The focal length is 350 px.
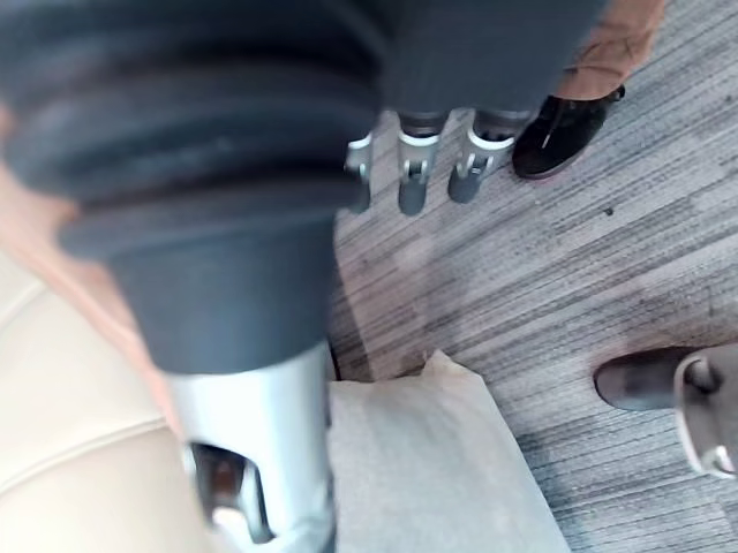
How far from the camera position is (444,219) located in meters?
0.551

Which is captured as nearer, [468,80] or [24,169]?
[24,169]

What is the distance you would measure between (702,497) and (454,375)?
291 mm

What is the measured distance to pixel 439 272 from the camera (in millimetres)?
539

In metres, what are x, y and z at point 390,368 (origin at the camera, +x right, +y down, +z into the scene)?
(0.051, 0.125, 0.553)

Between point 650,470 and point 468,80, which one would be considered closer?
point 468,80

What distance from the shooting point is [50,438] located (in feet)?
0.986

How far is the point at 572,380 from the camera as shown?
17.24 inches

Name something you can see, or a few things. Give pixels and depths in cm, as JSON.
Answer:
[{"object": "dark shoe", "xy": [565, 121], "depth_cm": 46.8}]

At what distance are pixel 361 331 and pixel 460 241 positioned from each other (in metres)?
0.219

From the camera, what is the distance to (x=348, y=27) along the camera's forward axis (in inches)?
1.85

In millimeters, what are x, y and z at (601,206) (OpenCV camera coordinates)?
(310, -106, 443)

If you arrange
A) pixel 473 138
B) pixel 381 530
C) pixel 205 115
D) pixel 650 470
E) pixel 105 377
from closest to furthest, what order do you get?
pixel 205 115, pixel 473 138, pixel 381 530, pixel 105 377, pixel 650 470

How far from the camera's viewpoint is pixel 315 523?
2.40 inches

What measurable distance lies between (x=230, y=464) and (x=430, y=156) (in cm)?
13.9

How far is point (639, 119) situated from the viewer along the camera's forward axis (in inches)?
17.12

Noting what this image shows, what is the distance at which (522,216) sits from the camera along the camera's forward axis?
49.0 cm

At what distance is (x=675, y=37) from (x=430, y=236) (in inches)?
15.59
